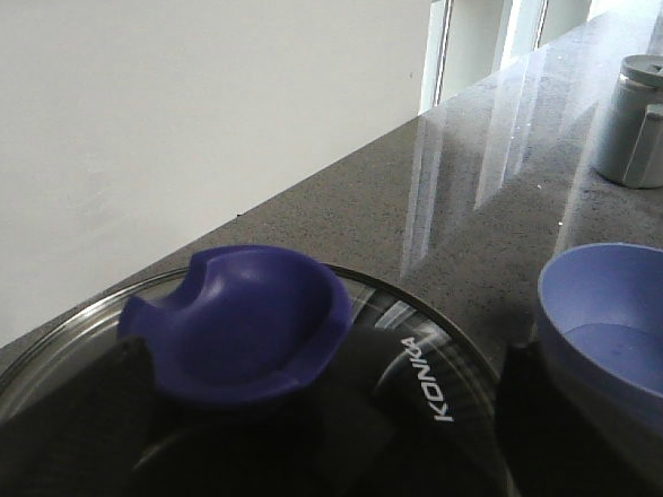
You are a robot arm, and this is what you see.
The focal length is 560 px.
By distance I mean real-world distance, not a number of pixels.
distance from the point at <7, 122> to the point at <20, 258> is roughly 0.096 metres
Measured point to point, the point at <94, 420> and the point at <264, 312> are 0.076 metres apart.
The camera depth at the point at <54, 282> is 0.416 metres.
